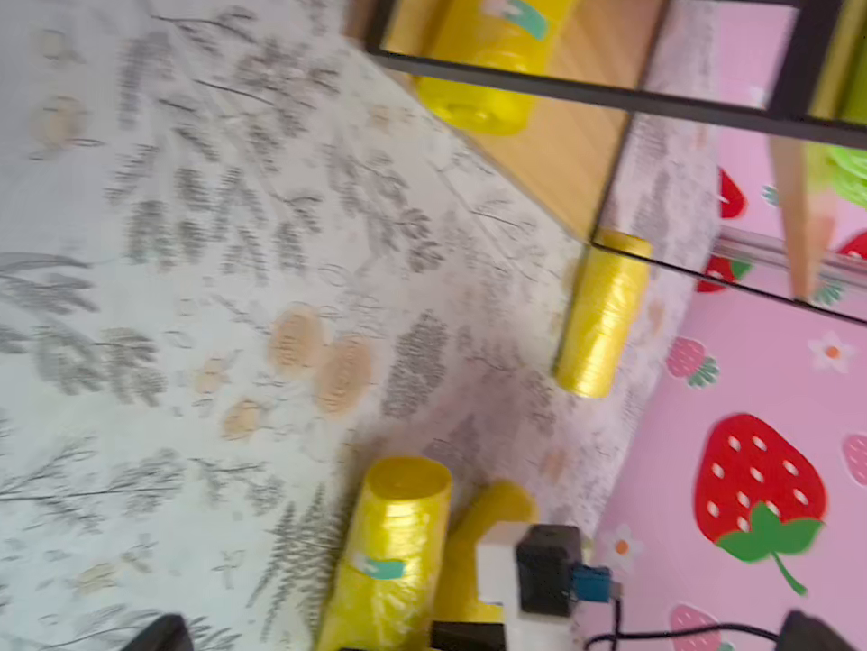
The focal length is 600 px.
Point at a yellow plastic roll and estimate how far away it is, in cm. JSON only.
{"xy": [396, 541], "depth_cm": 30.0}
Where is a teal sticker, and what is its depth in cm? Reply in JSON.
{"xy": [504, 8], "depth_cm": 24.7}
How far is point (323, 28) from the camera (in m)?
0.231
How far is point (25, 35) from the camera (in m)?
0.157
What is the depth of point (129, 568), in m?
0.221
